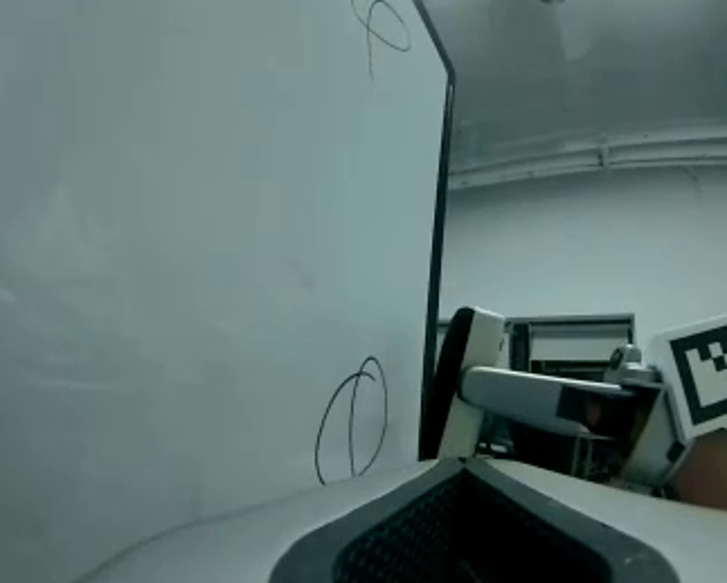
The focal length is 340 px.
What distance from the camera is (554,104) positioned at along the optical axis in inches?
85.59

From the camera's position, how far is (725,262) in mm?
1389

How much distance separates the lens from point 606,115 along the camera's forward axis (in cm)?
206.9

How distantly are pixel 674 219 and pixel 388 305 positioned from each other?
8.276 ft

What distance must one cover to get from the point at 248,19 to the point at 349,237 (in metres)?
0.14

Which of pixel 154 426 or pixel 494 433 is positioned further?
pixel 494 433

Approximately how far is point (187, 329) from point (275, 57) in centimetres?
14.9

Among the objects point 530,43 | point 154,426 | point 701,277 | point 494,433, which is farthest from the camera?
point 530,43

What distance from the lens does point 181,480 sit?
12.8 centimetres

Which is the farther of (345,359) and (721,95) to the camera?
(721,95)

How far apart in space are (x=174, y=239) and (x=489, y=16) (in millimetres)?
2542

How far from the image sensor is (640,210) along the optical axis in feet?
5.95

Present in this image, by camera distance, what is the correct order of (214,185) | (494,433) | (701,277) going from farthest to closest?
(701,277) → (494,433) → (214,185)

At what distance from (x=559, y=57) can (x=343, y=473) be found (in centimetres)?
273.2

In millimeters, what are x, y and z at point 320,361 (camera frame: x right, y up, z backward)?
(-26, -41, -204)

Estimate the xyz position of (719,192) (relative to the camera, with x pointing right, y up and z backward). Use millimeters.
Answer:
(2372, 710, -1459)

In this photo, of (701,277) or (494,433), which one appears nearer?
(494,433)

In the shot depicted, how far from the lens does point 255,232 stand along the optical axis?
16.9cm

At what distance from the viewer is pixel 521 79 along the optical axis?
2.10 meters

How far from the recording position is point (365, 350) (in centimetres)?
24.2

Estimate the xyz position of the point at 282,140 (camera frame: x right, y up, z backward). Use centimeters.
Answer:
(-4.7, 8.1, -18.2)

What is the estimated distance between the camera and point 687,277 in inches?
60.87

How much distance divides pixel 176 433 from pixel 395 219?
217 millimetres
